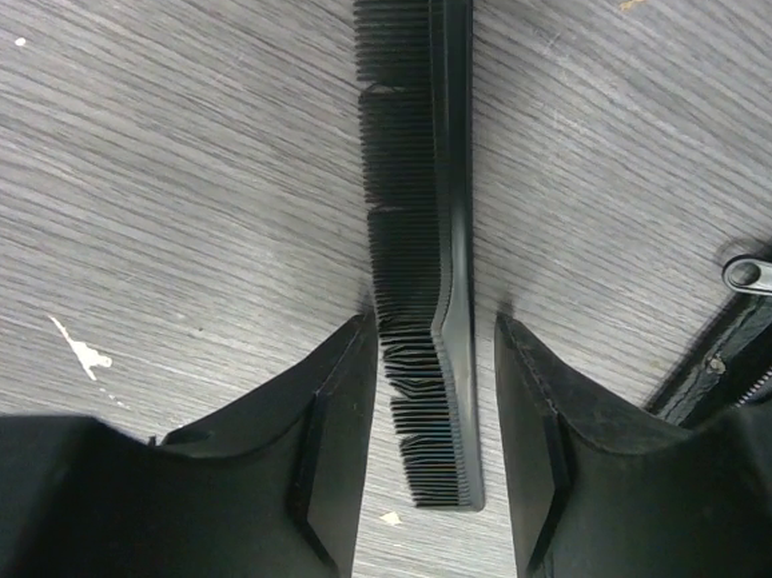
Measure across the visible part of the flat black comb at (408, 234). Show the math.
Actual size ≈ 2.3 cm
Opposite edges: (369, 236), (472, 233)
Size in the image = sqrt((472 - 369)^2 + (236 - 233)^2) = 103 px
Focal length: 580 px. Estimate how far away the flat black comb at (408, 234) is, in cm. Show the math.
Depth = focal length * actual size / size in the image = 580 * 2.3 / 103 = 13.0 cm
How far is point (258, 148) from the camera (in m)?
0.120
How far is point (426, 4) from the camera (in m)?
0.103
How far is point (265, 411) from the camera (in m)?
0.083
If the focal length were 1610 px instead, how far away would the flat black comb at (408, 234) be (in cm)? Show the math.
Depth = focal length * actual size / size in the image = 1610 * 2.3 / 103 = 36.0 cm
